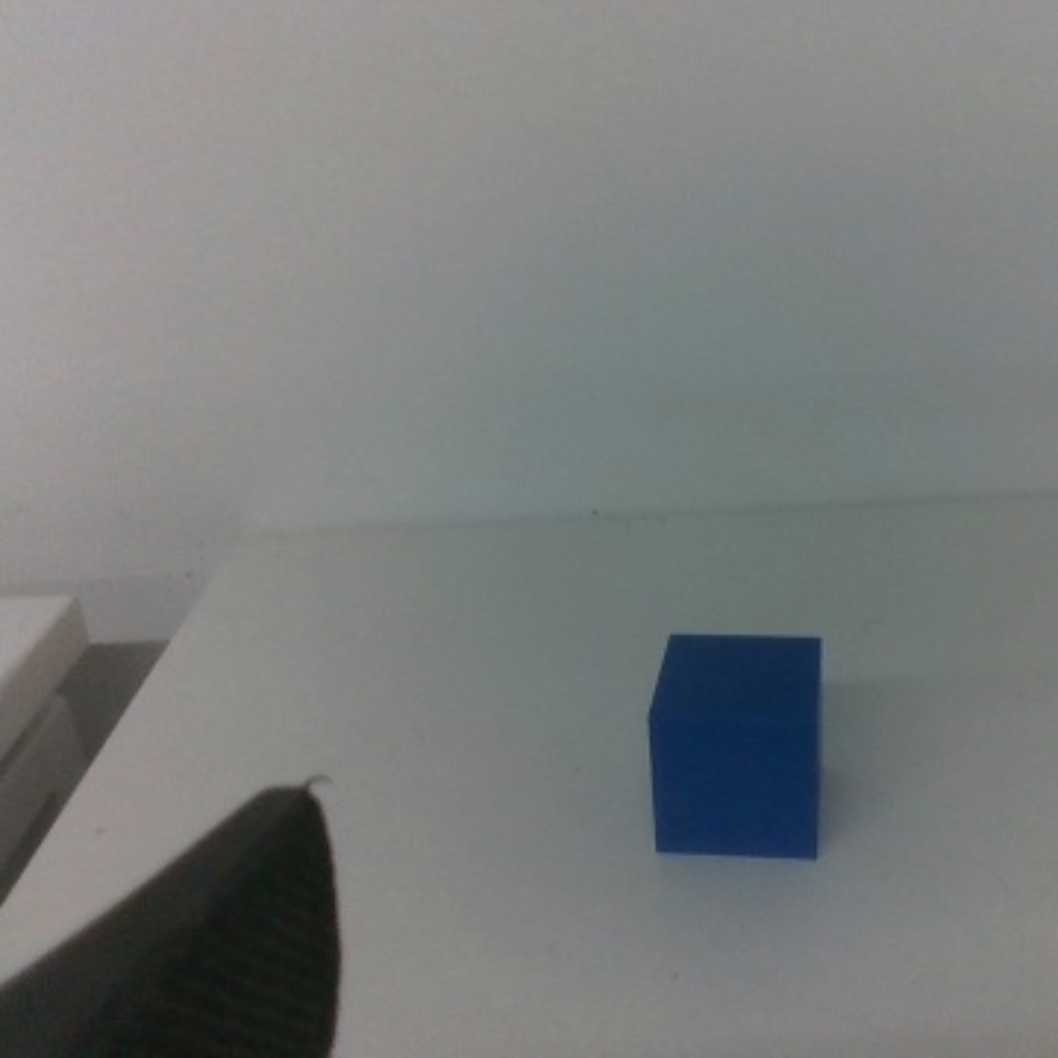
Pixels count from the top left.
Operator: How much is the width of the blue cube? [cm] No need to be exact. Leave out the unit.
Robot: 5
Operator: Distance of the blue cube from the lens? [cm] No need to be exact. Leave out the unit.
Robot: 41
